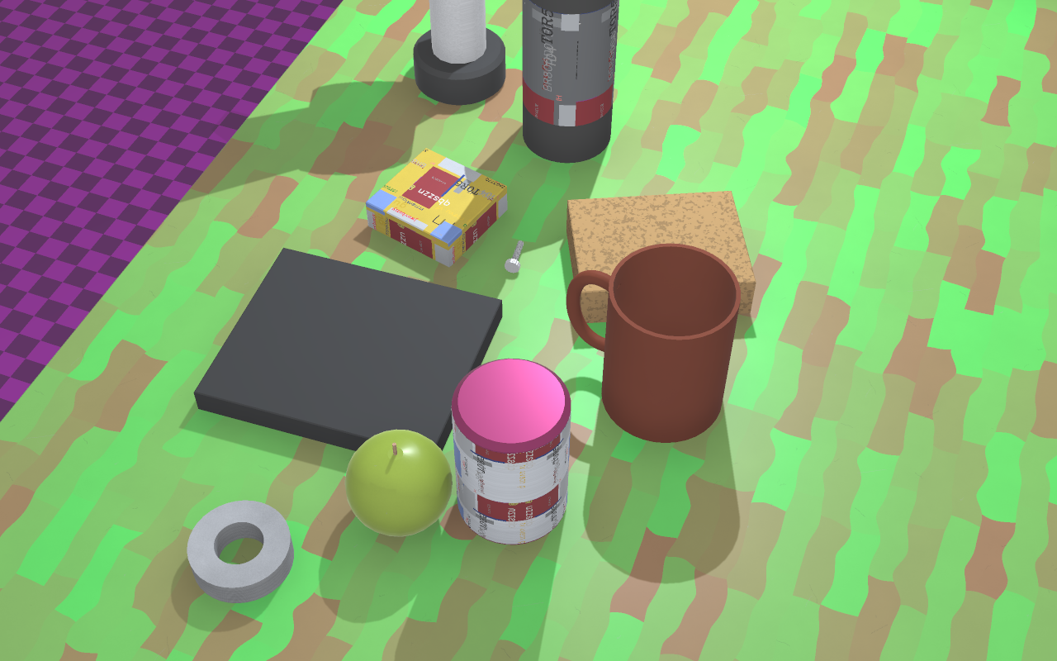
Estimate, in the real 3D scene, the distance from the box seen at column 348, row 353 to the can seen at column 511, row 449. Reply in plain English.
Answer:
Just about 21 centimeters.
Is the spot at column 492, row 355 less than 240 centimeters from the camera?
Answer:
yes
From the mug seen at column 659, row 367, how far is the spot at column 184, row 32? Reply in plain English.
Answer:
179 centimeters or so.
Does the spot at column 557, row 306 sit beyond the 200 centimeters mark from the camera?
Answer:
no
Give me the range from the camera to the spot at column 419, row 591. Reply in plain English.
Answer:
About 87 centimeters.
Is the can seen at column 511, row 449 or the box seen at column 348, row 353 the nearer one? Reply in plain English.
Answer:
The can is nearer the lens.
